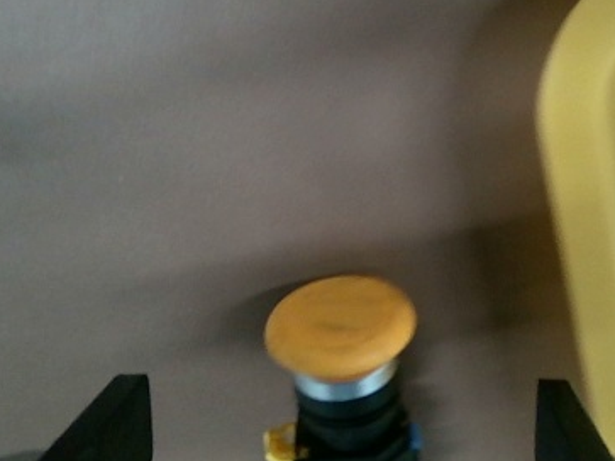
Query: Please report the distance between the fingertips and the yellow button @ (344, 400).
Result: 0.5 centimetres.
